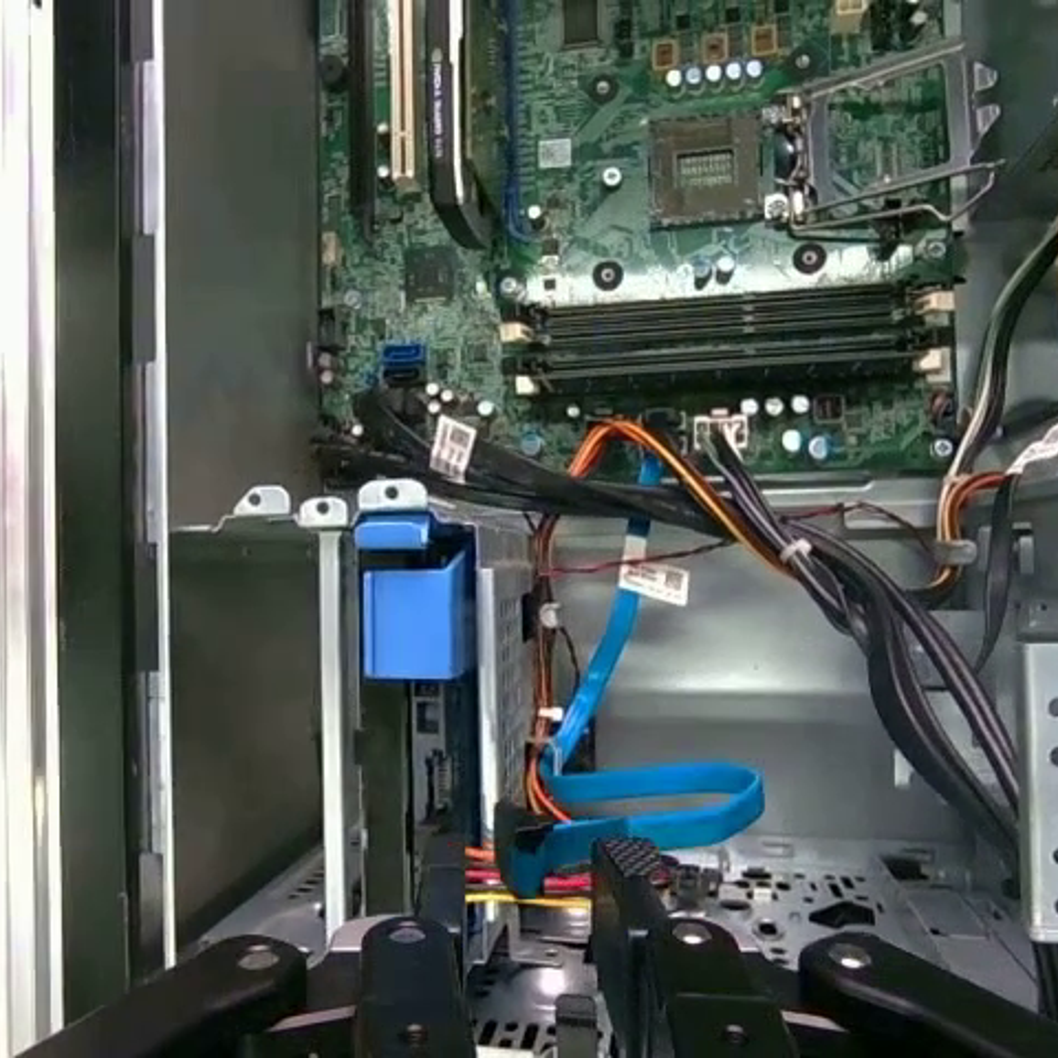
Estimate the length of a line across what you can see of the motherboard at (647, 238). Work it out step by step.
True size ≈ 24.5 cm
Edge pixels: (322, 238), (955, 238)
Apparent size = 955 - 322 = 633 px
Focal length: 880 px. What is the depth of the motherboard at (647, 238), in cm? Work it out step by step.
Distance from the camera = focal length * true size / apparent size = 880 * 24.5 / 633 = 34.1 cm
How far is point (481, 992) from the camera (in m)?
0.238
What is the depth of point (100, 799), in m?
0.210
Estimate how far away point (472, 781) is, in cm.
22.3
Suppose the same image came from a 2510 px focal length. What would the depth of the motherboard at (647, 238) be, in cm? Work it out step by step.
Distance from the camera = focal length * true size / apparent size = 2510 * 24.5 / 633 = 97.1 cm
